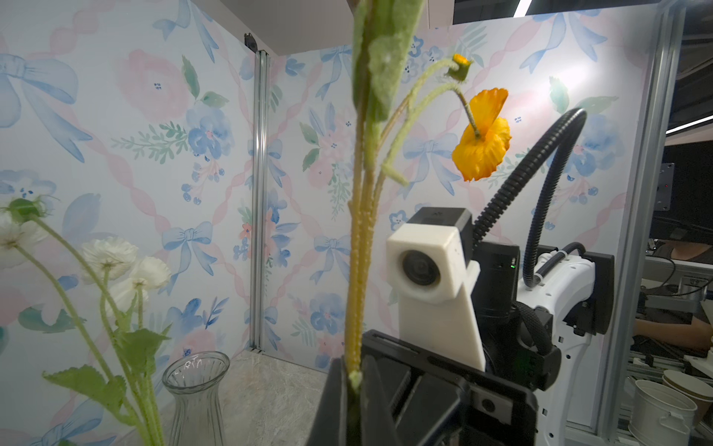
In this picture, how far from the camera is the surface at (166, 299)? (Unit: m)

0.618 m

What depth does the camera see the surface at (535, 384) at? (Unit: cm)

21.1 cm

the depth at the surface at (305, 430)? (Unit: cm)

57.4 cm

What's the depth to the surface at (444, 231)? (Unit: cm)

11.7 cm

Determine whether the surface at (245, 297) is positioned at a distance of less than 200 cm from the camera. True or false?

true

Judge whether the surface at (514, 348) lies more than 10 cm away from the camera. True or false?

true

